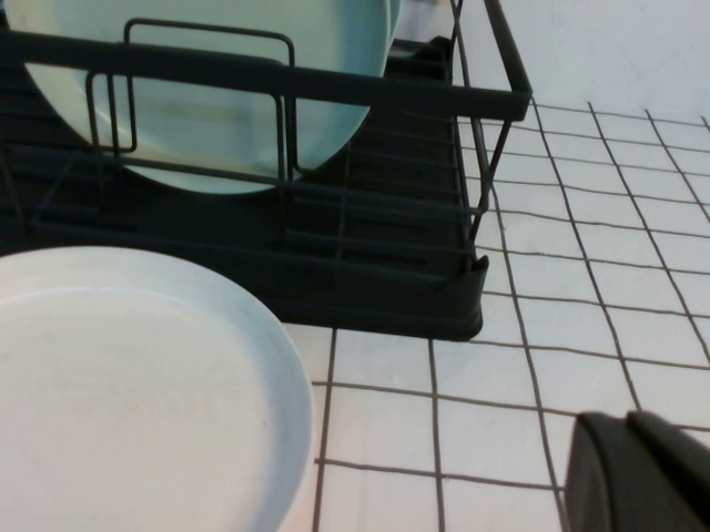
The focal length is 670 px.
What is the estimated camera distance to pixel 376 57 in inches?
13.32

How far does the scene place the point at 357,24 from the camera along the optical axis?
33.7 cm

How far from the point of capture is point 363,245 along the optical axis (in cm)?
34.8

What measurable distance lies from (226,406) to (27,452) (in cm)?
7.5

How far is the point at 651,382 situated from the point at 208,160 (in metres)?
0.256

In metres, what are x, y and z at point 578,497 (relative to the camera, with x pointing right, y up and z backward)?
(0.037, -0.036, -0.109)

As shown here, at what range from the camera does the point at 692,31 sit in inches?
21.02

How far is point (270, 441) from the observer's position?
266mm

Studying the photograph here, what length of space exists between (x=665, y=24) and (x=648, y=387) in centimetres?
34.2

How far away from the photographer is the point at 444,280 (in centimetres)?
32.2

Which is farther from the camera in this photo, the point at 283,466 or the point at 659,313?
the point at 659,313

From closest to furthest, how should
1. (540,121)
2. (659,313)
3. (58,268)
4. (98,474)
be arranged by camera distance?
1. (98,474)
2. (58,268)
3. (659,313)
4. (540,121)

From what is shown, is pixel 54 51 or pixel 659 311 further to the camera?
pixel 659 311

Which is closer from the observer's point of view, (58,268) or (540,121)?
(58,268)

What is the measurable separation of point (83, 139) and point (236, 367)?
0.152 metres

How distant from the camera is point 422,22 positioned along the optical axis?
0.551 meters

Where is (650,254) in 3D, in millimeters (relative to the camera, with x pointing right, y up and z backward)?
(184, 12, -408)

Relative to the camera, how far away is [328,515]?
25.3 centimetres

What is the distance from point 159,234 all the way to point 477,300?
163 mm

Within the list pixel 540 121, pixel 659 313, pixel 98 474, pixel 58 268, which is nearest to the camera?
pixel 98 474

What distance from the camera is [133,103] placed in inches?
13.77

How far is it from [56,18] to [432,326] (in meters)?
0.235

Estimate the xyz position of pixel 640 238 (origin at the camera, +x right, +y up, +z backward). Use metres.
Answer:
(0.183, 0.022, -0.420)
